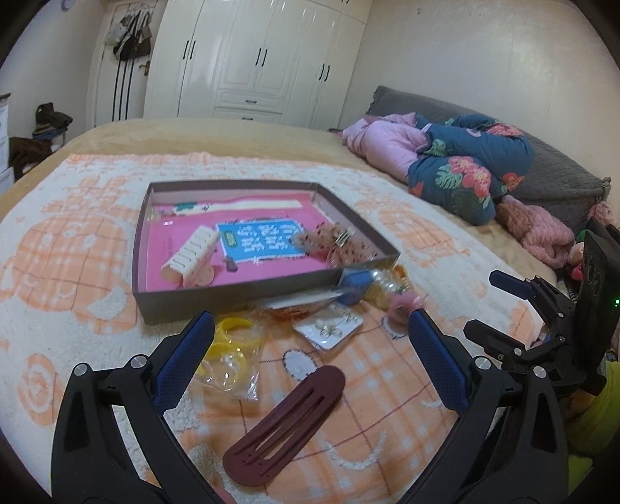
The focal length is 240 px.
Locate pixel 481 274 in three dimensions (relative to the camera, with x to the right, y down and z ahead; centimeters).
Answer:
(33.4, 5.3, 37.6)

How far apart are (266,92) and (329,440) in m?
2.85

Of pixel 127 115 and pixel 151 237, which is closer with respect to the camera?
pixel 151 237

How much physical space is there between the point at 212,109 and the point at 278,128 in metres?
1.29

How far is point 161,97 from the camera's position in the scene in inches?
68.43

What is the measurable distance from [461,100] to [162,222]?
2140mm

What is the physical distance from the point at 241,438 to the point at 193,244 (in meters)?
0.17

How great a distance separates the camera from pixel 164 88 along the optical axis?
1696 millimetres

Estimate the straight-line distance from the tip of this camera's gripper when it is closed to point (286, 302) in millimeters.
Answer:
69

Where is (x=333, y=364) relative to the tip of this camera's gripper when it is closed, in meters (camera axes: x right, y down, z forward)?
(0.020, 0.062, 0.049)

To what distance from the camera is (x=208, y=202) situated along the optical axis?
1.155ft

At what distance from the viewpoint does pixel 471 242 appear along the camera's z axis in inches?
20.16

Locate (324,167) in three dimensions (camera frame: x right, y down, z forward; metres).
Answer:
(0.047, -0.250, 0.718)

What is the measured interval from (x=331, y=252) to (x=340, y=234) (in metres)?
0.03

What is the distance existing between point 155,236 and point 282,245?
166 millimetres

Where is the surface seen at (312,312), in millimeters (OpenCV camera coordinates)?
(2, 59, 212)

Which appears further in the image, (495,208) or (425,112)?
(425,112)

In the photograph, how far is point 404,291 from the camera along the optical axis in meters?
0.24

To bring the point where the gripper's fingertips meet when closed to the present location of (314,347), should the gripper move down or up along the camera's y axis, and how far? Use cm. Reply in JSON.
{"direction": "down", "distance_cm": 5.0}

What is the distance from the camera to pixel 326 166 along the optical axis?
0.73 m

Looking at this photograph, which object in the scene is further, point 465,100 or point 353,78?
point 353,78

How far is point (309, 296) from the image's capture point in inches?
8.20

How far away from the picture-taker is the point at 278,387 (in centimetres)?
15.2

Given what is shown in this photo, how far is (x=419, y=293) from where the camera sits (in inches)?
11.41

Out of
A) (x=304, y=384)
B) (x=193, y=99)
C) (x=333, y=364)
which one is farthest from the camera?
(x=193, y=99)

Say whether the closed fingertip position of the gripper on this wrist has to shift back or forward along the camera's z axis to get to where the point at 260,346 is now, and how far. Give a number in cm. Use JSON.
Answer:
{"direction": "forward", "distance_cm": 4.5}

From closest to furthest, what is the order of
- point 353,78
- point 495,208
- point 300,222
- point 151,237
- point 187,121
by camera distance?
point 151,237 → point 300,222 → point 495,208 → point 187,121 → point 353,78
